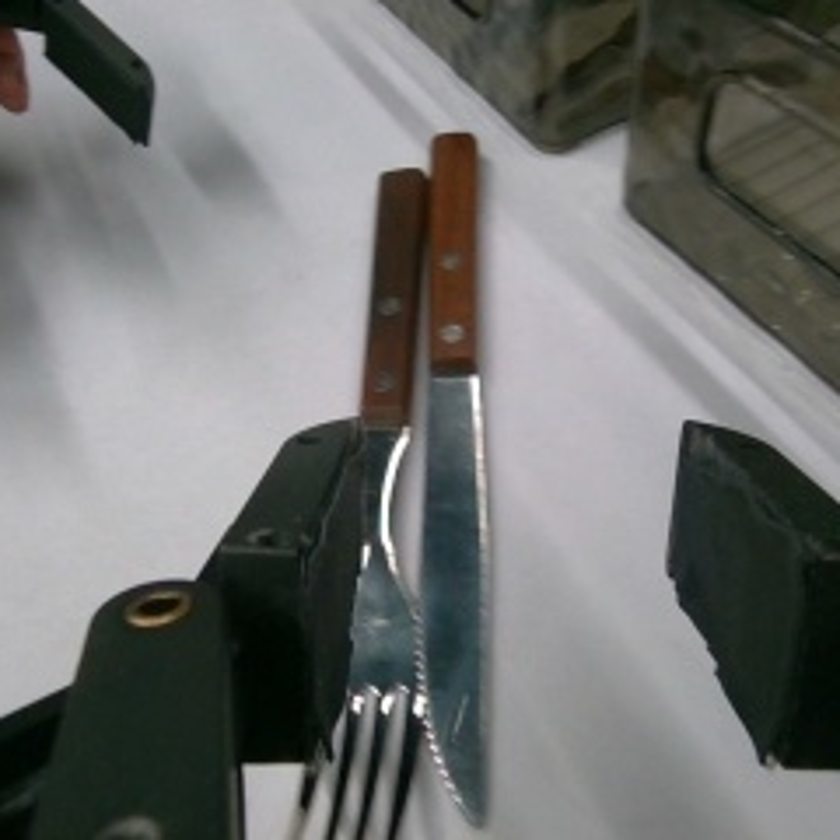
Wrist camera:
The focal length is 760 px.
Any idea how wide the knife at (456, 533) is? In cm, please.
1.4 centimetres
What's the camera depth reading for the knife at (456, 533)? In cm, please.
17.7 centimetres
